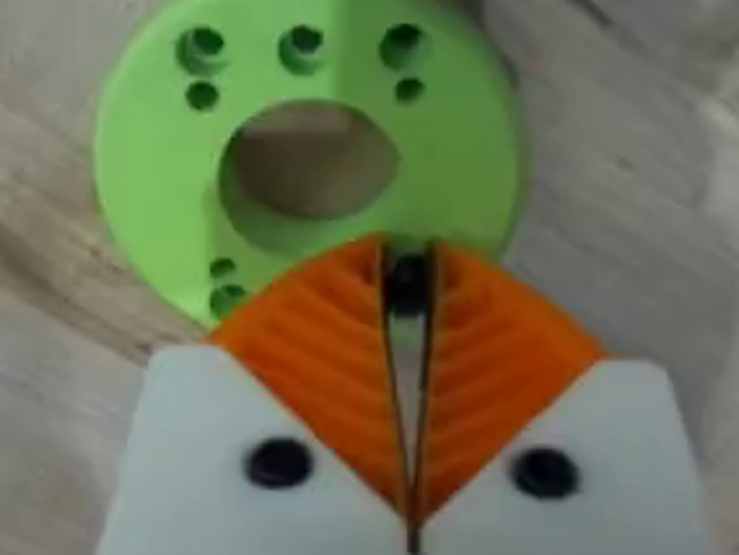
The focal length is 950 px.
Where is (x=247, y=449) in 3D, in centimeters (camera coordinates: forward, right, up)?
(14.9, -1.9, -2.7)

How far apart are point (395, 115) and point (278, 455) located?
0.071 meters

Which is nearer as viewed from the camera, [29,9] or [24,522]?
[29,9]

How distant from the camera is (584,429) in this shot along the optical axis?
0.152 metres

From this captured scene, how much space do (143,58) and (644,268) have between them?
125mm

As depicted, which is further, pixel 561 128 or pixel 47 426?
pixel 47 426

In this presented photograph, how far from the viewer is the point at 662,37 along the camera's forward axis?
19.5 cm

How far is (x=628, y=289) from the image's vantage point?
9.02 inches

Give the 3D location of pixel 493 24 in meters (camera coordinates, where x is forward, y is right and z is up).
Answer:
(0.193, 0.026, 0.052)

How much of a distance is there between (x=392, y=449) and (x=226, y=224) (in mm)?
65

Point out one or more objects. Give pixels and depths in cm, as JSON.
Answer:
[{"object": "green disc", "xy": [304, 156], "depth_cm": 20.8}]

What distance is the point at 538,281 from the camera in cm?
22.8

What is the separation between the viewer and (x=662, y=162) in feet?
0.691

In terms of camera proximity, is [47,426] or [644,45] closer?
[644,45]

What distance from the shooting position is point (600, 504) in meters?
0.137

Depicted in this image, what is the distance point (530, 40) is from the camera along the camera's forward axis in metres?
0.195

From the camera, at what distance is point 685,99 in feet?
0.664

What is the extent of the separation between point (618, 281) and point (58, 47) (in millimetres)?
138
